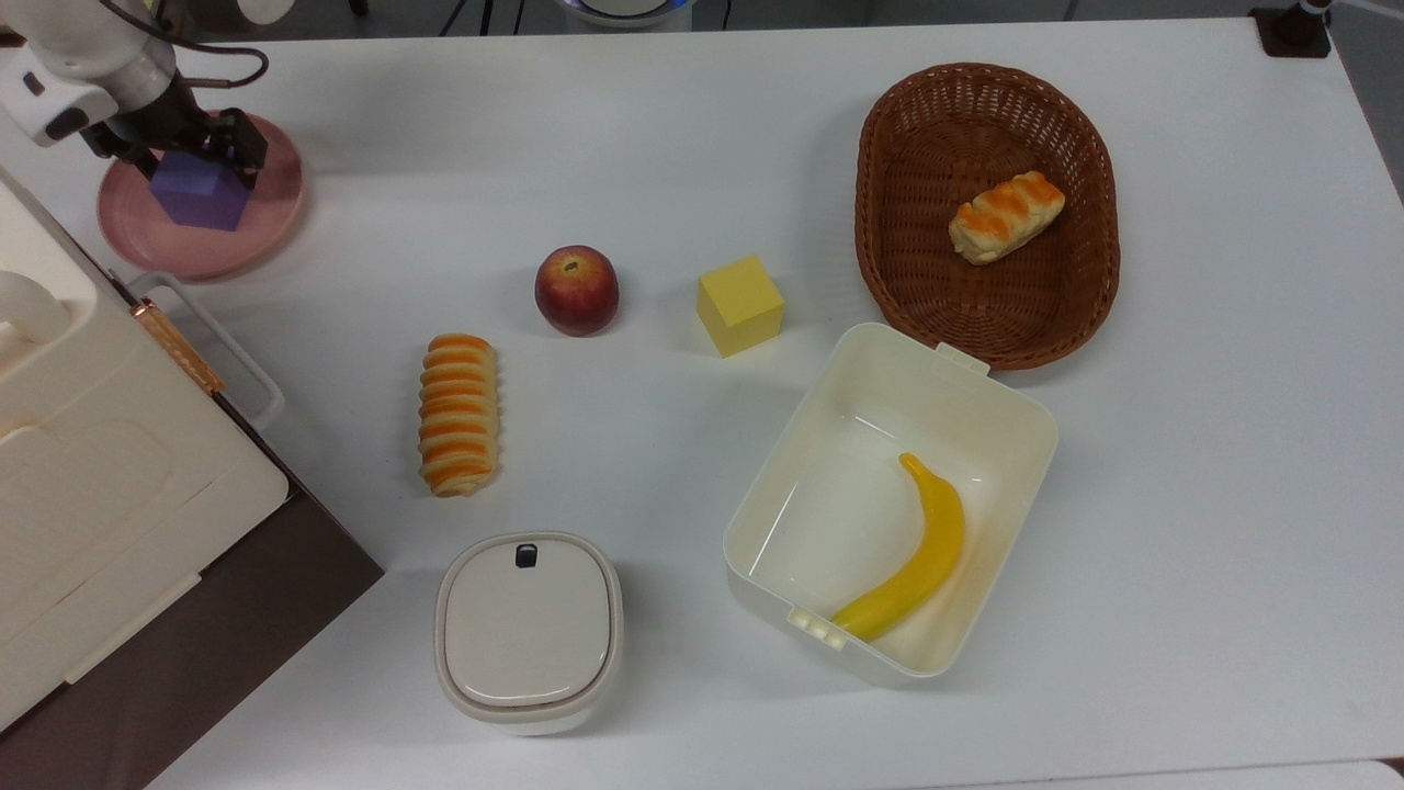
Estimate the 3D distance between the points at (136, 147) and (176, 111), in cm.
8.7
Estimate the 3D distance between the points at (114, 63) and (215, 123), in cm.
12.8
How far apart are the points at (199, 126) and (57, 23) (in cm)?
17.9
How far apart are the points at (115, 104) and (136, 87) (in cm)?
2.3
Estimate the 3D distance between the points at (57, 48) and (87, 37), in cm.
2.4
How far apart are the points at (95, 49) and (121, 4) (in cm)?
3.8
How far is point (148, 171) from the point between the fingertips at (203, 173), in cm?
4.7
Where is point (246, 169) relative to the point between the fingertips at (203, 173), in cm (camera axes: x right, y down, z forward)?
5.2, 0.1, -2.4
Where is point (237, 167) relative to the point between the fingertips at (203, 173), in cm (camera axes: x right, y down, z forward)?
5.2, 0.3, -4.0
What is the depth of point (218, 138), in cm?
88.5
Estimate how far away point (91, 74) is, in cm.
72.7
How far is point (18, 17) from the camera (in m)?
0.660
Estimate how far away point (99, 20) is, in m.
0.689
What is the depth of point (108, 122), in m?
0.801
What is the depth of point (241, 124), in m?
0.862
